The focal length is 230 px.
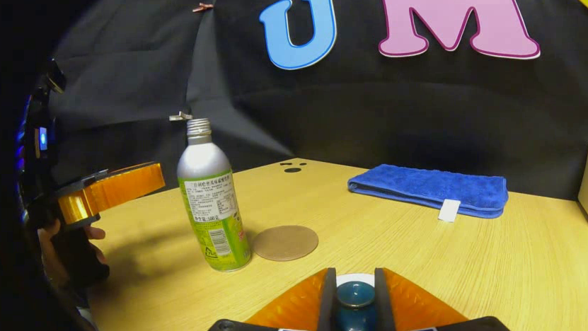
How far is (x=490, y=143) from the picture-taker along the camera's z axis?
0.365m

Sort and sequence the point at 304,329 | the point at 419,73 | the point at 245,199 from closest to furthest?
the point at 304,329 → the point at 419,73 → the point at 245,199

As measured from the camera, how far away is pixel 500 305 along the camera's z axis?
11.2 centimetres

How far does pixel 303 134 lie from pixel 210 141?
0.575 m

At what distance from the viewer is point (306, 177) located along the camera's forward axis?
68.2 cm

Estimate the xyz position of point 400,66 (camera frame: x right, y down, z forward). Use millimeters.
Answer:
(239, -278, 461)

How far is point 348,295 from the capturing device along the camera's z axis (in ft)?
0.329

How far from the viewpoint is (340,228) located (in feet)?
1.193

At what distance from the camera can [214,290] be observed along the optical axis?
235mm

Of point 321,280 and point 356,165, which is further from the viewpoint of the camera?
point 356,165

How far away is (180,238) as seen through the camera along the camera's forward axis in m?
0.381

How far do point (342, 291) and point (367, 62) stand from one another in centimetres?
59.0

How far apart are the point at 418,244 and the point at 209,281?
0.985ft

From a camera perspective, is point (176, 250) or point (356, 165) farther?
point (356, 165)

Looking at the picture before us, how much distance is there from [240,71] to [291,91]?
0.367m

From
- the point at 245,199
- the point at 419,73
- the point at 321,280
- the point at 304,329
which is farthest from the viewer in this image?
the point at 245,199

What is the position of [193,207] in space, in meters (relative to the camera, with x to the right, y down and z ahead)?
(-0.127, 0.055, 0.259)

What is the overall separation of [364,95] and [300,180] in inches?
12.79

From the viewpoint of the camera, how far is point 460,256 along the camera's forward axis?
0.711 ft

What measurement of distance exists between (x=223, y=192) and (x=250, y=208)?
0.802 ft

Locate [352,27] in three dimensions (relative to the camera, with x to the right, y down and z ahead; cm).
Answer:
(12.9, -43.0, 50.4)

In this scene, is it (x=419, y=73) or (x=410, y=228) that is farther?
(x=419, y=73)

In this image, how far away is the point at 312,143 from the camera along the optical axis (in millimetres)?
805
